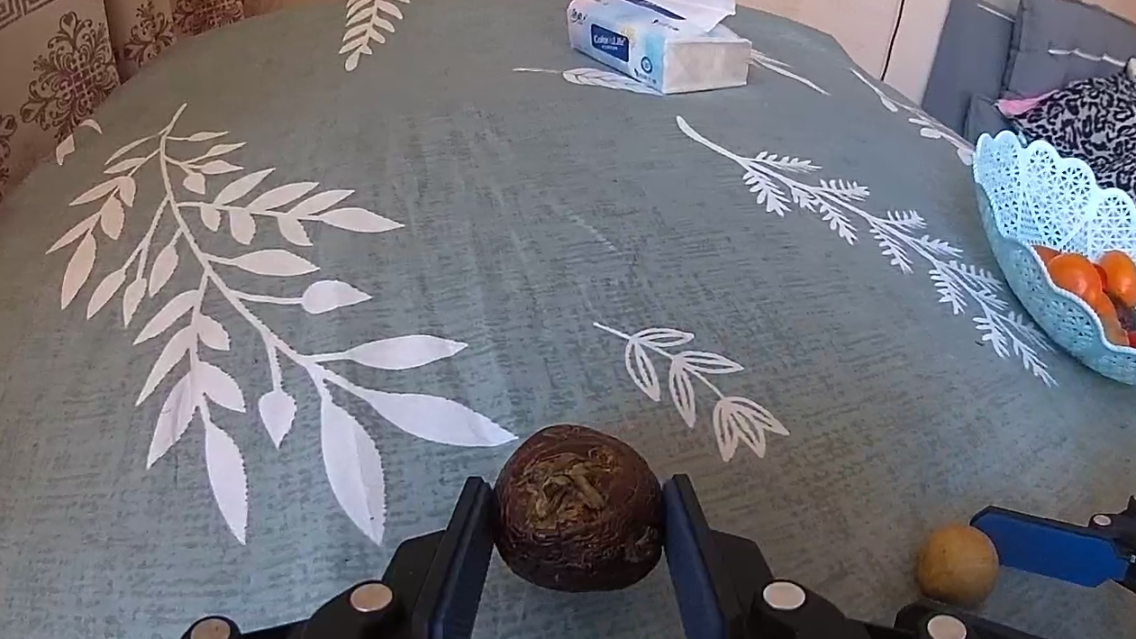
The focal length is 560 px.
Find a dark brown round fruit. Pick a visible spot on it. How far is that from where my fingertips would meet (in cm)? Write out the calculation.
Where the fingertips would meet: pixel (575, 496), depth: about 13.1 cm
Dark brown round fruit: pixel (580, 501), depth: about 10.8 cm
Forward = object depth - fingertip depth = 10.8 - 13.1 = -2.3 cm
Right of the fingertips: about 0.1 cm
Down from the fingertips: about -0.5 cm
Total distance = sqrt(forward^2 + right^2 + down^2) = sqrt((-2.3)^2 + 0.1^2 + (-0.5)^2) = 2.4 cm
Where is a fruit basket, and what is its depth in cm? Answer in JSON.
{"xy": [1035, 196], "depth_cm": 28.6}
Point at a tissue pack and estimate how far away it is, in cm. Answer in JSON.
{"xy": [630, 33], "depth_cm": 35.3}
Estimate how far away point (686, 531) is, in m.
0.10
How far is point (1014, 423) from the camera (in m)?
0.19
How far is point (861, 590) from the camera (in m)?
0.14
